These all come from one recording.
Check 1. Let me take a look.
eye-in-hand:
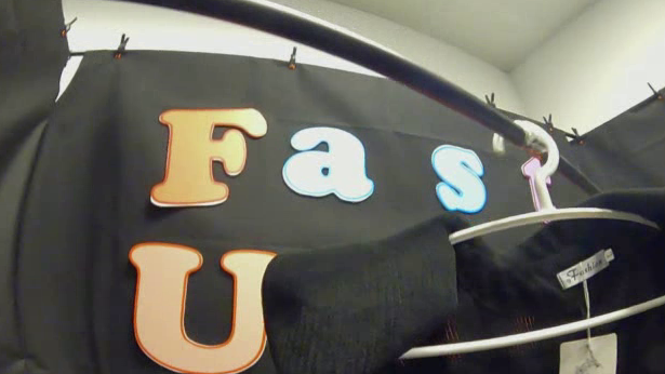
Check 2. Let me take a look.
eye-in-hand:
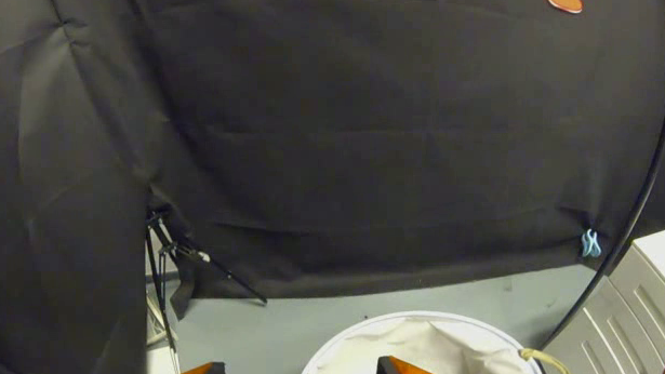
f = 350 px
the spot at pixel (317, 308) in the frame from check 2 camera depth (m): 1.064
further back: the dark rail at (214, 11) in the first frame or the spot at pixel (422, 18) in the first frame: spot at pixel (422, 18) in the first frame
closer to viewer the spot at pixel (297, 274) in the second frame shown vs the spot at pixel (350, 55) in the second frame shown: spot at pixel (350, 55) in the second frame shown
